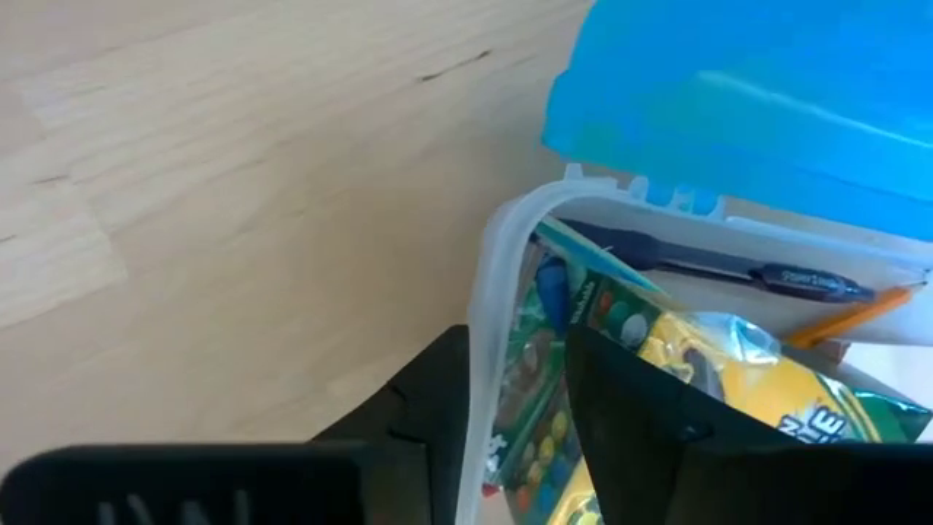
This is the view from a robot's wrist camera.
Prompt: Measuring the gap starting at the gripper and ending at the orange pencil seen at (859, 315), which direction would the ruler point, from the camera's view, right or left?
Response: right

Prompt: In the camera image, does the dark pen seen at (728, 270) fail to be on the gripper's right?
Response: no

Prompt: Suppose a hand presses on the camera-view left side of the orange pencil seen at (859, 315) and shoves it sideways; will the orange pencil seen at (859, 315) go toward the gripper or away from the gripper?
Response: away from the gripper

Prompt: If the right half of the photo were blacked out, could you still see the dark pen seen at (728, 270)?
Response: no

